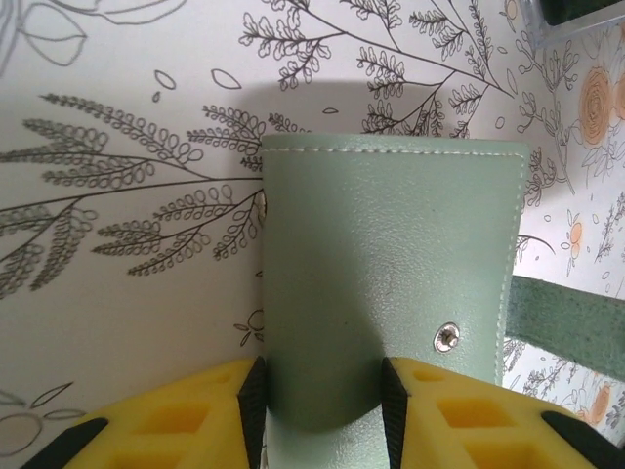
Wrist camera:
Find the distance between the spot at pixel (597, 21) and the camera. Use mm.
The spot at pixel (597, 21) appears at a camera distance of 140 millimetres.

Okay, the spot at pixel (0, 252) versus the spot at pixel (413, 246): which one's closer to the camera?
Of the two, the spot at pixel (0, 252) and the spot at pixel (413, 246), the one nearest the camera is the spot at pixel (0, 252).

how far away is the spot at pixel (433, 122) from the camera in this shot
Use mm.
In camera coordinates, the spot at pixel (433, 122) has a depth of 125 millimetres.

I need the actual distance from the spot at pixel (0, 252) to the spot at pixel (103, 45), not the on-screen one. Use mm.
The spot at pixel (0, 252) and the spot at pixel (103, 45) sit about 42 millimetres from each other.

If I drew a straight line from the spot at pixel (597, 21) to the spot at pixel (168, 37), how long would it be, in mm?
Taking depth into account, the spot at pixel (597, 21) and the spot at pixel (168, 37) are 153 millimetres apart.

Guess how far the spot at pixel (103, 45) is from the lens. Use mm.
Measured from the camera, the spot at pixel (103, 45) is 71 millimetres away.

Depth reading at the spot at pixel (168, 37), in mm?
The estimated depth of the spot at pixel (168, 37) from the camera is 77 millimetres.

